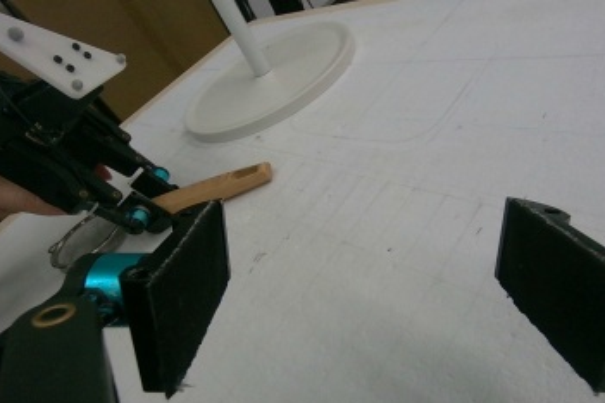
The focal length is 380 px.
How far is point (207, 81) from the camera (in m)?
0.527
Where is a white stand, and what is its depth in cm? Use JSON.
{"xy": [271, 81], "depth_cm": 39.4}
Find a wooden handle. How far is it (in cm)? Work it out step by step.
Position in the image: (226, 185)
Endpoints: (162, 207), (271, 171)
Size in pixels = √((271 − 162)² + (207 − 171)²) = 115 px
Actual size ≈ 9.3 cm
Distance from the camera = focal length × actual size / size in pixels = 380 × 9.3 / 115 = 30.7 cm
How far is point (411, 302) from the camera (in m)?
0.170
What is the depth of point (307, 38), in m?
0.438
